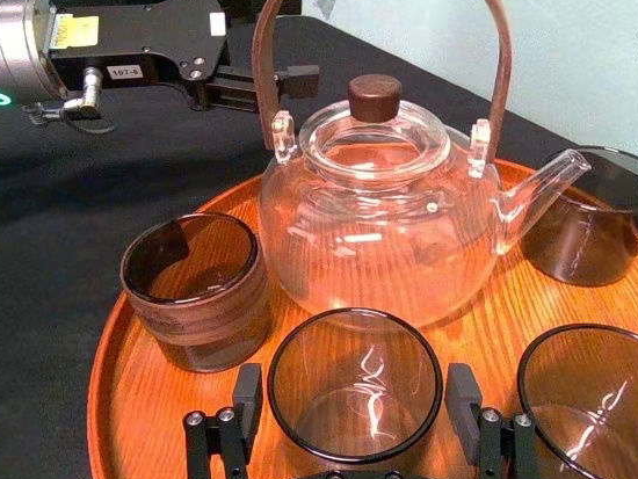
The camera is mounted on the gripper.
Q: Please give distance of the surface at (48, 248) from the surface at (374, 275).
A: 26.2 cm
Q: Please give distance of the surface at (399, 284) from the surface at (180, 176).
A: 25.7 cm
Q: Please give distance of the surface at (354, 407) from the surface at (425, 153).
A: 12.6 cm
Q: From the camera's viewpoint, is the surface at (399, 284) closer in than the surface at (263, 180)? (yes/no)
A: Yes
